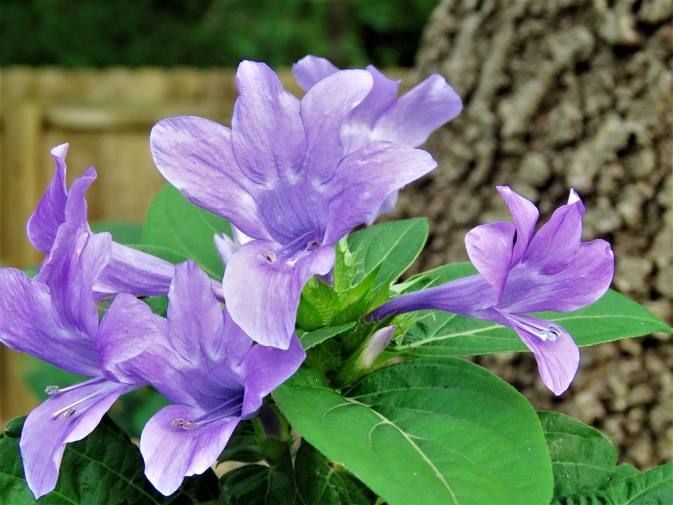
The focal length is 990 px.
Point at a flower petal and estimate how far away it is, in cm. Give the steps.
Pixel: (160, 357)
Edge pixels: (101, 320), (234, 394)
Size in pixels = √((234 − 101)² + (394 − 320)²) = 152 px
True size ≈ 2.1 cm
Distance from the camera = focal length × true size ÷ size in pixels = 990 × 2.1 ÷ 152 = 13.7 cm
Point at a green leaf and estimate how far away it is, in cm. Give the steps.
Pixel: (184, 230)
Edge pixels: (151, 202), (223, 268)
Size in pixels = √((223 − 151)² + (268 − 202)²) = 98 px
True size ≈ 2.0 cm
Distance from the camera = focal length × true size ÷ size in pixels = 990 × 2.0 ÷ 98 = 20.2 cm
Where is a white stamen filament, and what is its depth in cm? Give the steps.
Pixel: (210, 414)
Edge pixels: (173, 427), (242, 404)
Size in pixels = √((242 − 173)² + (427 − 404)²) = 73 px
True size ≈ 1.0 cm
Distance from the camera = focal length × true size ÷ size in pixels = 990 × 1.0 ÷ 73 = 13.6 cm
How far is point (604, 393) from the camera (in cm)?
25.9
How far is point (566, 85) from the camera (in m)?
0.27
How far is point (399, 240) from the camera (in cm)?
19.0
